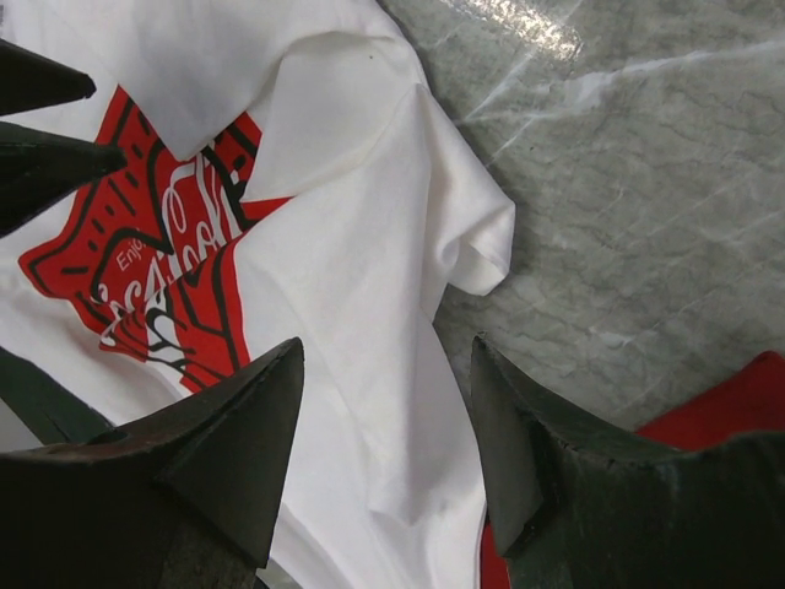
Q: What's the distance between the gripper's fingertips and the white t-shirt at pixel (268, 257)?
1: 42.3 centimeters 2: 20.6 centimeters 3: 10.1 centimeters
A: 3
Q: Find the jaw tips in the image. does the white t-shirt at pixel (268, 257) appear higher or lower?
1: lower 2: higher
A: 2
